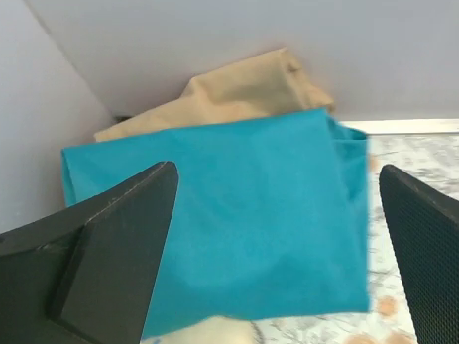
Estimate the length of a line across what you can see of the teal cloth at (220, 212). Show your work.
Real size ~ 17.6 cm
Endpoints: (210, 125), (233, 316)
Size in pixels = sqrt((233 - 210)**2 + (316 - 125)**2) = 192 px
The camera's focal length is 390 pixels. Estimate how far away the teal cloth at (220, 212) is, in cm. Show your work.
Distance from the camera = focal length * real size / size in pixels = 390 * 17.6 / 192 = 35.8 cm
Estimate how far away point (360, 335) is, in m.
0.40
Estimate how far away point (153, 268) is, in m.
0.12
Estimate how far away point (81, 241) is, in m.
0.08
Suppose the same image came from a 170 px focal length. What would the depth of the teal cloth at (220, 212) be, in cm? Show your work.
Distance from the camera = focal length * real size / size in pixels = 170 * 17.6 / 192 = 15.6 cm
